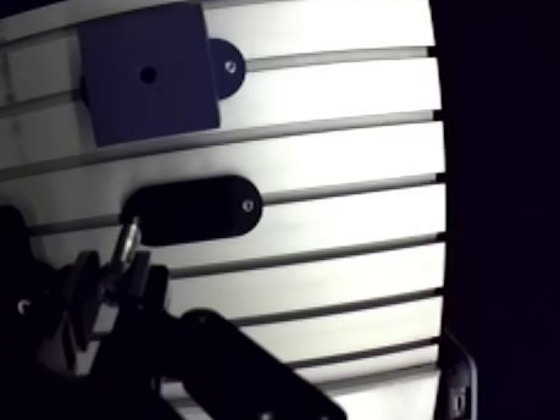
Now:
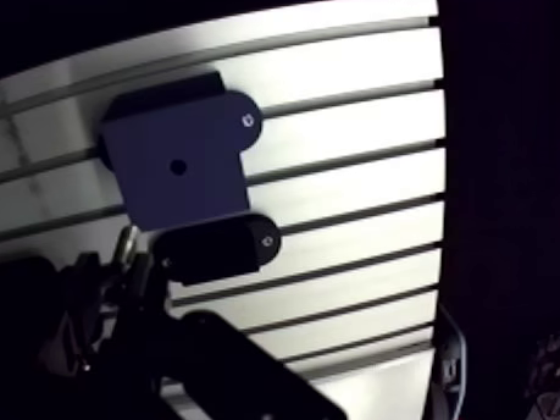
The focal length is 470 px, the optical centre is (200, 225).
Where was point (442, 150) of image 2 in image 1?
[439, 124]
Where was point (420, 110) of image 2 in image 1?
[412, 77]
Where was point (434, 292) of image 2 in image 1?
[439, 299]
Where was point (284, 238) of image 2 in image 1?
[267, 208]
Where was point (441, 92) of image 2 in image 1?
[434, 59]
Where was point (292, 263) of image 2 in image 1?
[276, 239]
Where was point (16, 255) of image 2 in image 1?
out of view
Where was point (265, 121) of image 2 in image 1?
[249, 74]
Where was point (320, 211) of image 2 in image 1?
[307, 180]
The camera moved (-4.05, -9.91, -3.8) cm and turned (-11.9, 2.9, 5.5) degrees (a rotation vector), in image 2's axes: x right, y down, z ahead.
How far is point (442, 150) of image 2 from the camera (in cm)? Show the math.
In image 1: (439, 124)
Lens distortion: too large to triangulate
Depth by eye: about 34.5 cm
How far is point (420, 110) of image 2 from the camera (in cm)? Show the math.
In image 1: (412, 77)
Lens distortion: too large to triangulate
Depth by eye: about 32.8 cm
